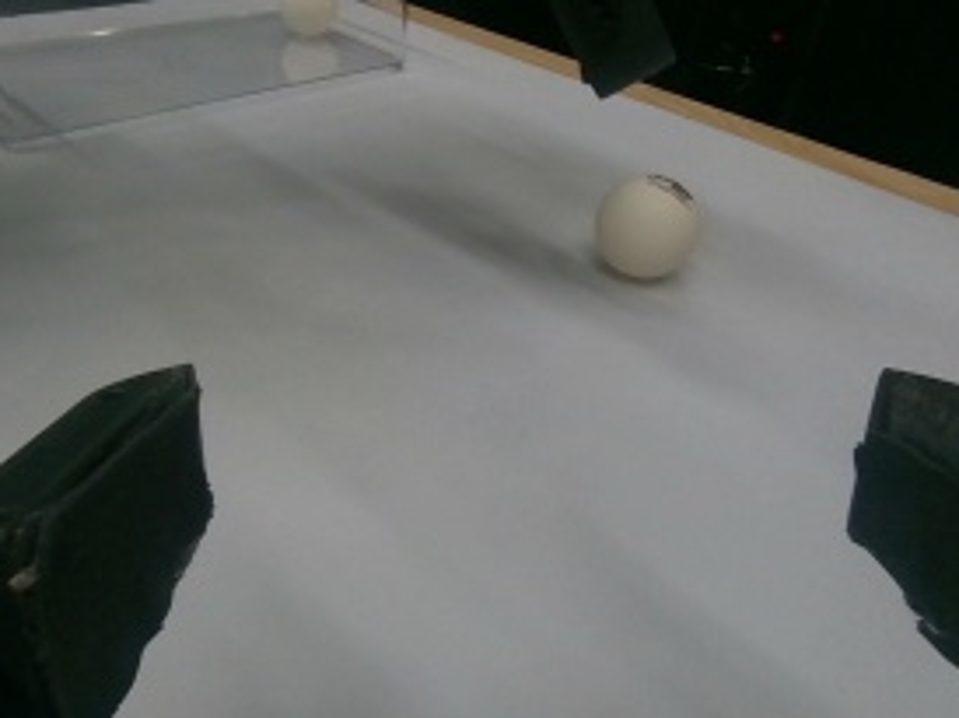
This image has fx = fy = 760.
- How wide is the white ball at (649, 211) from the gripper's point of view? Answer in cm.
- Approximately 3.7 cm.
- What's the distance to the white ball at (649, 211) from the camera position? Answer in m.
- Approximately 0.280 m.
